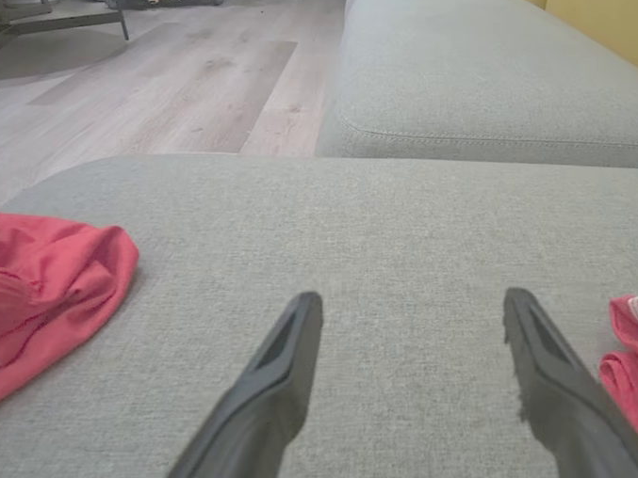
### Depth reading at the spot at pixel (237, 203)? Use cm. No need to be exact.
34 cm

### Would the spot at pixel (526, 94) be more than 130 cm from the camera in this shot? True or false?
false

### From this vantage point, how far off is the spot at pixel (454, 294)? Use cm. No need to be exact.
24 cm

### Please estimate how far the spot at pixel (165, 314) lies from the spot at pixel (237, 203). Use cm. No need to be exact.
11 cm

